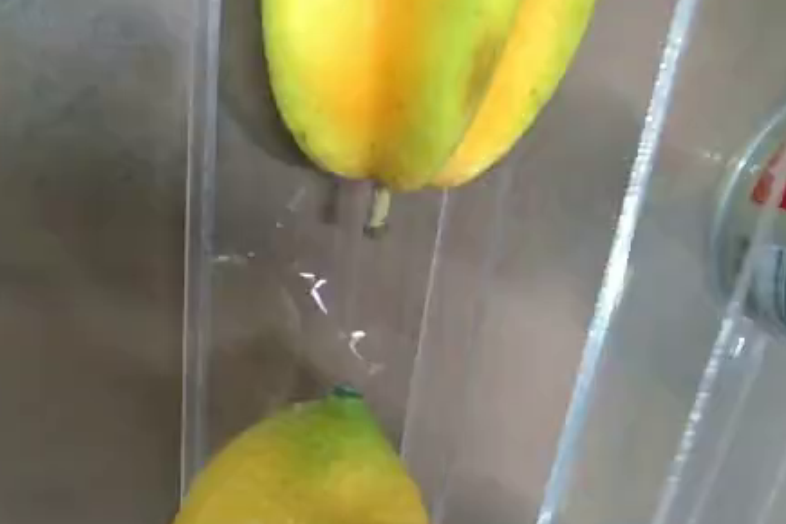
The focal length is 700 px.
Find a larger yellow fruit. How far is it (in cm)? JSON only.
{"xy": [423, 29], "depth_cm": 12.2}
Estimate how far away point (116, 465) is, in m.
0.206
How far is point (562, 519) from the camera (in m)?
0.279
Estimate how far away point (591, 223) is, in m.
0.225
